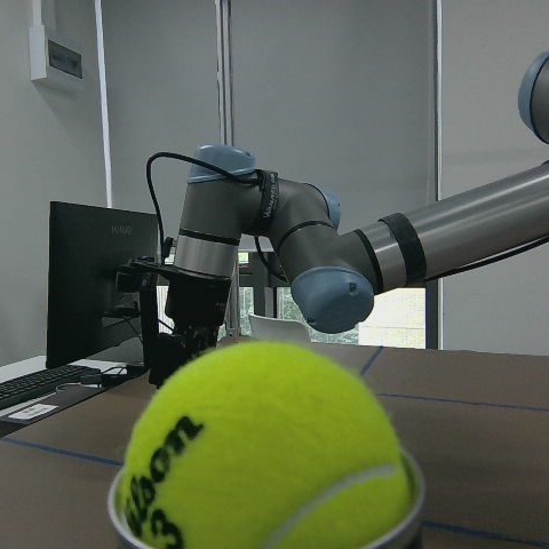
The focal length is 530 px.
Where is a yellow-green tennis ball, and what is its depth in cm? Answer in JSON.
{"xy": [263, 446], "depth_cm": 14.3}
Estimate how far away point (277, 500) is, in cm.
14.2
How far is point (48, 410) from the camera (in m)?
0.96
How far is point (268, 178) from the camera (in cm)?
59.5
